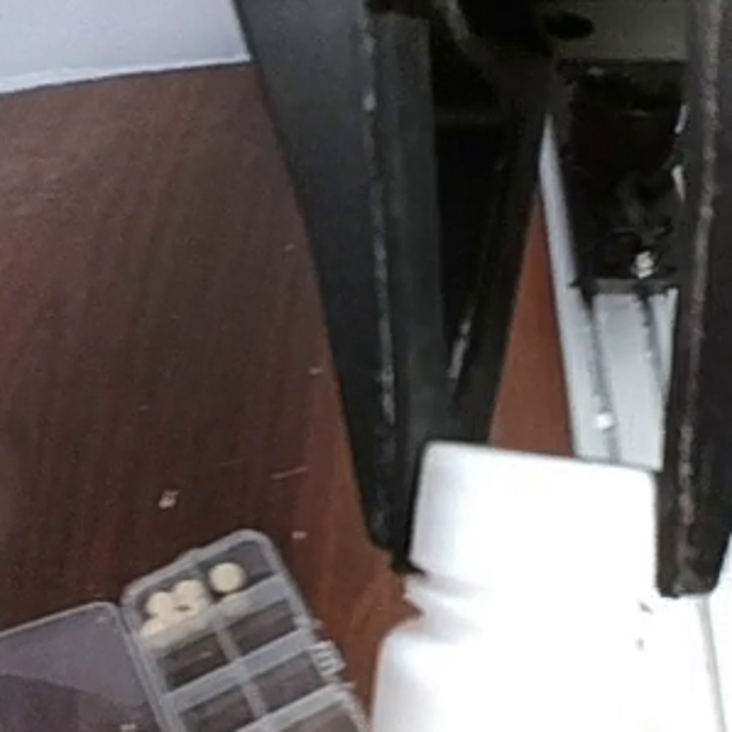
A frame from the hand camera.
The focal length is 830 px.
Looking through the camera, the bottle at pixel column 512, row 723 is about 7 cm away.
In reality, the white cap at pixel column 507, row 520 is 1 cm wide.
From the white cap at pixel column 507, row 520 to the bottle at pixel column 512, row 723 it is 2 cm.
